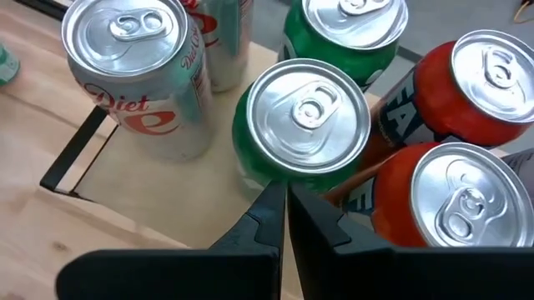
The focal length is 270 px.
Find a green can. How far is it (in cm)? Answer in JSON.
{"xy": [301, 126], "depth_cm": 11.4}
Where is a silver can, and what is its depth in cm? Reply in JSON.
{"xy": [221, 16], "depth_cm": 16.1}
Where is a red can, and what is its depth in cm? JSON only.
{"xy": [462, 98], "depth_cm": 13.2}
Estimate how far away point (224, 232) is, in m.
0.213
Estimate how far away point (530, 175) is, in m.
0.121
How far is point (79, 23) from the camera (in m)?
0.118
